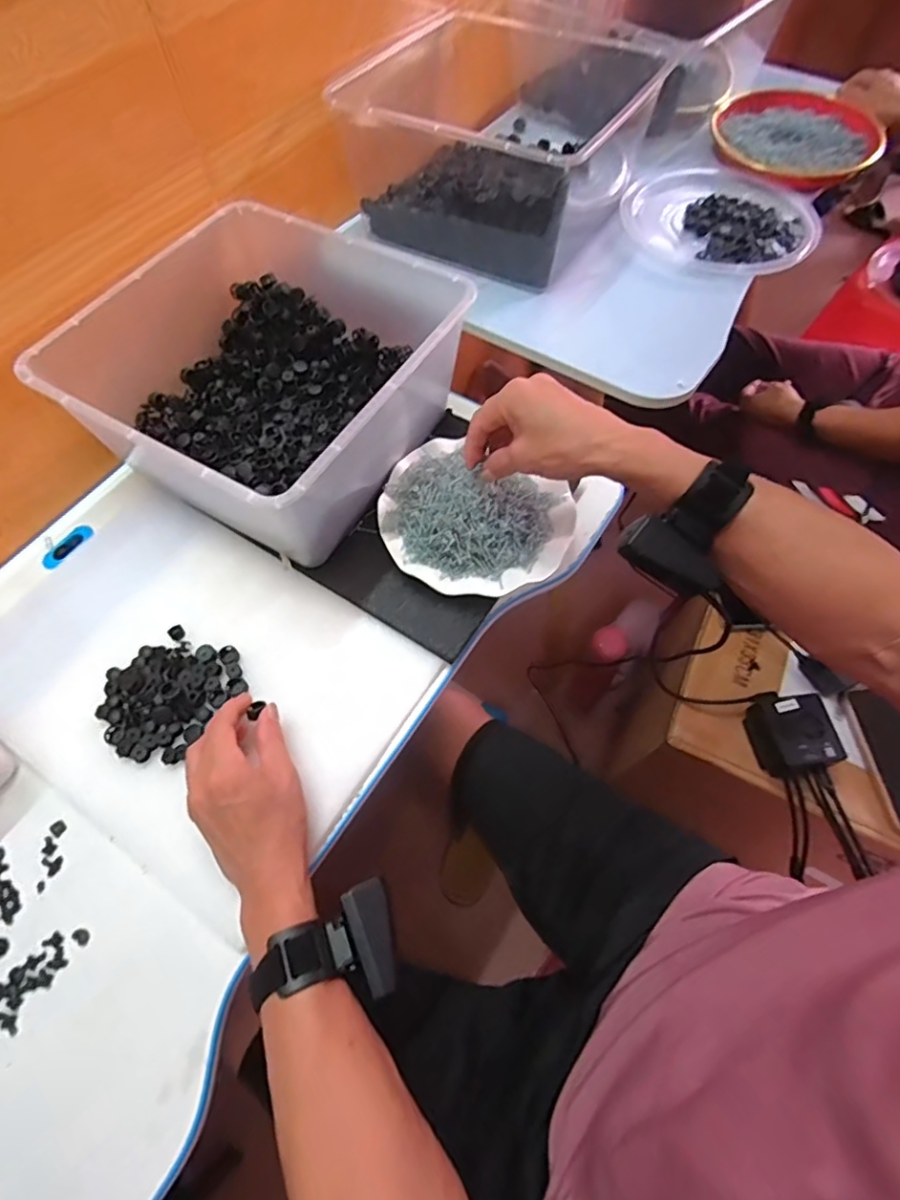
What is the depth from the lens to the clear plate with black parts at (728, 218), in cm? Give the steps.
Opposite edges: (619, 211), (821, 232)
True size across the view ≈ 25.5 cm
Size in the image = √((821 - 619)² + (232 - 211)²) = 203 px
Focal length ≈ 580 px
Depth = focal length × true size / size in the image = 580 × 25.5 / 203 = 72.9 cm
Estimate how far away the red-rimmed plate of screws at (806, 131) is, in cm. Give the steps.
Opposite edges: (711, 118), (879, 160)
True size across the view ≈ 24.1 cm
Size in the image = √((879 - 711)² + (160 - 118)²) = 173 px
Depth = focal length × true size / size in the image = 580 × 24.1 / 173 = 80.8 cm
